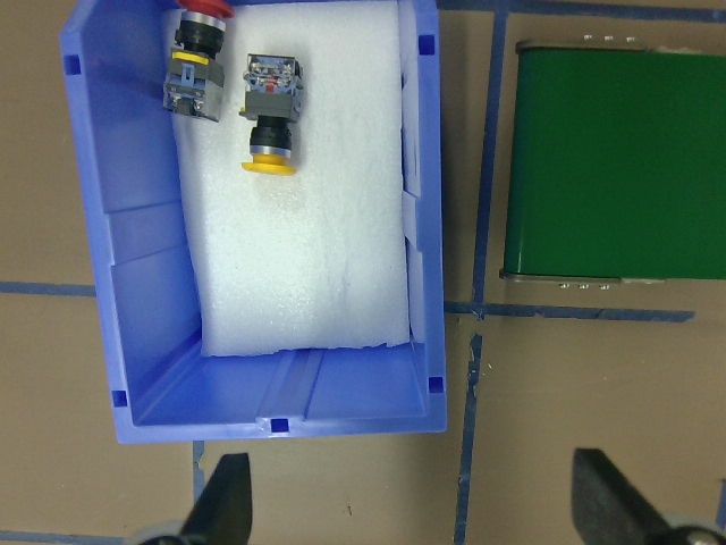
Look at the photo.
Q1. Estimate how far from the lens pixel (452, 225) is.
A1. ~43.2 cm.

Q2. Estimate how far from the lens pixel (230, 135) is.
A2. ~39.6 cm.

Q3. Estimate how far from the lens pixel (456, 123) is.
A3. ~41.8 cm.

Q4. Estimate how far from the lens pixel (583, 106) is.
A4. ~34.8 cm.

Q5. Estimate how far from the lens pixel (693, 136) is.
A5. ~35.1 cm.

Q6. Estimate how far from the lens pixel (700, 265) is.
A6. ~36.5 cm.

